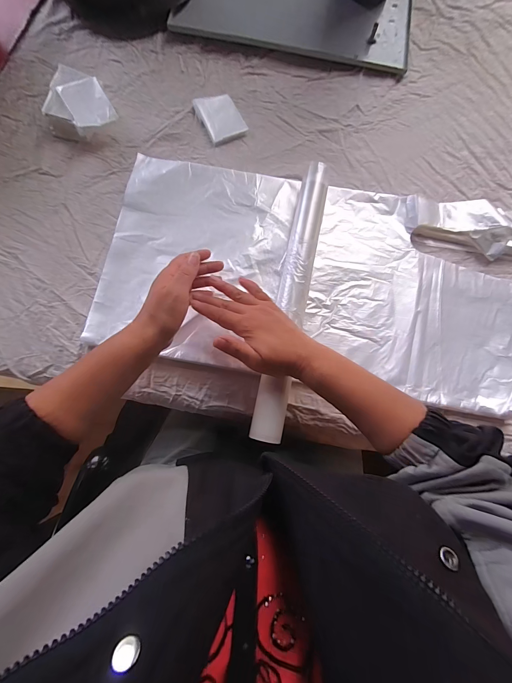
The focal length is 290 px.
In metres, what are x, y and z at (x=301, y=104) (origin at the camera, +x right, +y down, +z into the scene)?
(0.080, -0.415, 0.512)

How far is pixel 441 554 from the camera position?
0.168m

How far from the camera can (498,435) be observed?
0.258 m

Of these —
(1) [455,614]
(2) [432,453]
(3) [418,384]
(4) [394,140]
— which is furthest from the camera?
(4) [394,140]

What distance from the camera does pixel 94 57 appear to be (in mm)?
516

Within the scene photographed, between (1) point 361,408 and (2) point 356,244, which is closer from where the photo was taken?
(1) point 361,408

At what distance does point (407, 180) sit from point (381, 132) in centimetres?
10.2

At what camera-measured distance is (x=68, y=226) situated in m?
0.442

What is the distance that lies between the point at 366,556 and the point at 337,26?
0.805 metres

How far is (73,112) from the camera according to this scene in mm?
443

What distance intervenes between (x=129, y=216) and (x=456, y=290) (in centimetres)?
49.6

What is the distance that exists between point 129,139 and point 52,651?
59.7cm

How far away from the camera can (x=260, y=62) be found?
0.531 m

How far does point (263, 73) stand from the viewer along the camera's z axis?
20.65 inches

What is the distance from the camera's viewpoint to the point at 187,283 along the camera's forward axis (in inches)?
12.11

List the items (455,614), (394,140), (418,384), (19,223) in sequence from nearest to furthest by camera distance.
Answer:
(455,614) < (418,384) < (19,223) < (394,140)

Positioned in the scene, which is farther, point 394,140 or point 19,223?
point 394,140

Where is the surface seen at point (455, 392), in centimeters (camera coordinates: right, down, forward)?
(26.5, 6.8, 38.8)

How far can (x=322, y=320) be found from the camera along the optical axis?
0.416 meters

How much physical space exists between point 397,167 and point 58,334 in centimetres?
58.6

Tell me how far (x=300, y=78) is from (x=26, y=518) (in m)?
0.730

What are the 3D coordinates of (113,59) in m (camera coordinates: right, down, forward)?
(-0.252, -0.498, 0.517)

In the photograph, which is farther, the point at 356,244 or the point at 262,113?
the point at 262,113
